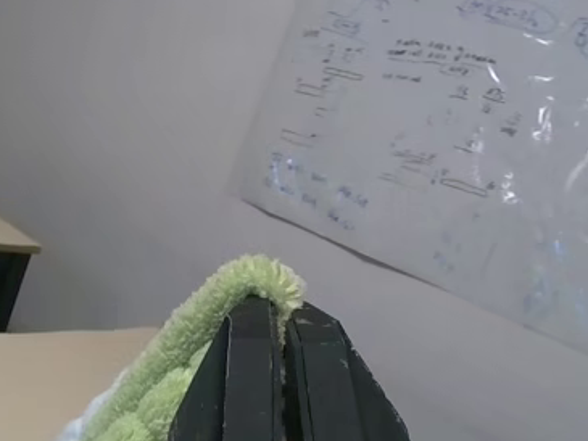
1. How far is pixel <472, 293> from pixel <273, 205>, in centimeters? Number only.
44.9
2. Depth to pixel <273, 205>, please. Report lengths in centimeters. Number only.
138.6
3. is pixel <335, 8> closer than 60 cm to the camera
(Y/N)
N
4. Which is nearer in depth, pixel <513, 224> or pixel <234, 408>?
pixel <234, 408>
5. What depth would a depth sensor at the camera report for pixel <472, 293>, in centimeters? Number only.
118.0
6. How far do you reckon pixel <513, 224> is from pixel <335, 8>, in centimeters? Number only.
56.6
7. In the actual world, pixel <234, 408> is how far from pixel <538, 145>, in centimeters? Number only.
115.9
8. What distance is pixel <538, 145> from the camera at, in centimeters? Number only.
115.7
